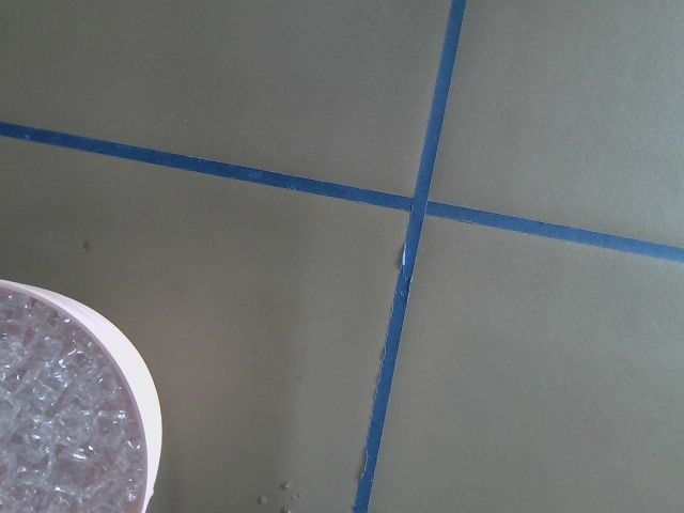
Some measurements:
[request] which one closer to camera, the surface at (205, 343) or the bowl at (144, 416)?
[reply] The bowl at (144, 416)
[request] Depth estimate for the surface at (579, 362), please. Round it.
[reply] 36 cm
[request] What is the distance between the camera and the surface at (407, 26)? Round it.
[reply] 36 cm
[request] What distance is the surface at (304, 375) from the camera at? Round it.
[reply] 36 cm
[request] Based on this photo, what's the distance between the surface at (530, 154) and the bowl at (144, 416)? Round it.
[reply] 31 cm
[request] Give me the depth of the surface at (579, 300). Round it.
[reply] 36 cm
